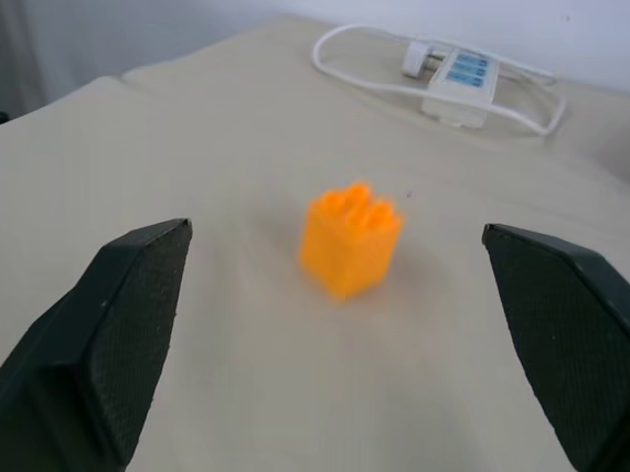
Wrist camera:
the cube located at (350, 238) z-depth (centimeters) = 20.3
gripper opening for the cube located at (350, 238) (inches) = 1.8
